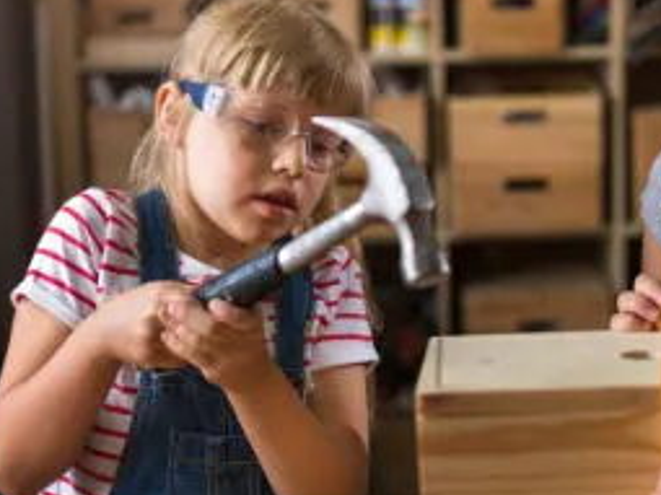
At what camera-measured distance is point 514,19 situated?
4.07 metres

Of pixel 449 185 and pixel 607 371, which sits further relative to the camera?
pixel 449 185

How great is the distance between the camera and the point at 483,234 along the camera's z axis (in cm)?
414

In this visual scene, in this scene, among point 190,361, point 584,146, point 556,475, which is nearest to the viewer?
point 556,475

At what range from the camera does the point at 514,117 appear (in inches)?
160

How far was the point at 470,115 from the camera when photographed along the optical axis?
407 centimetres

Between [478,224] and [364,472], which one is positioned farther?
[478,224]

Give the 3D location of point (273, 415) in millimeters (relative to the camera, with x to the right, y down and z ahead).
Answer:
(-55, 166, 1499)

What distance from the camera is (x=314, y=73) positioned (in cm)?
158

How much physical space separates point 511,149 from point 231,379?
9.01 ft

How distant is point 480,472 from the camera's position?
1150 millimetres

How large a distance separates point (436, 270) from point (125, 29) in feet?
10.6

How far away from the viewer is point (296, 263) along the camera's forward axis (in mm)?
1230

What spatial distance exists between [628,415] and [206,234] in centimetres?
72

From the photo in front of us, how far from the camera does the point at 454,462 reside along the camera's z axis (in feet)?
3.77

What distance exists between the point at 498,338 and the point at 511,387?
0.19 m

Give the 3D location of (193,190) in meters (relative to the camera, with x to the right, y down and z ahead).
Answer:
(-0.15, -0.06, 1.67)

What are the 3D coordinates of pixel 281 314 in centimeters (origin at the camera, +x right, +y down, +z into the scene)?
(-6, 8, 174)

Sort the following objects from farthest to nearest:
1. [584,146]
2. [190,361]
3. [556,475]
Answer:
[584,146] → [190,361] → [556,475]

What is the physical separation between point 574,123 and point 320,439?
2.65 m

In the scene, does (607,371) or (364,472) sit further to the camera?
(364,472)

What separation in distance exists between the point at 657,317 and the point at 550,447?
0.98ft

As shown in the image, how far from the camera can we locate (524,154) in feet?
13.4
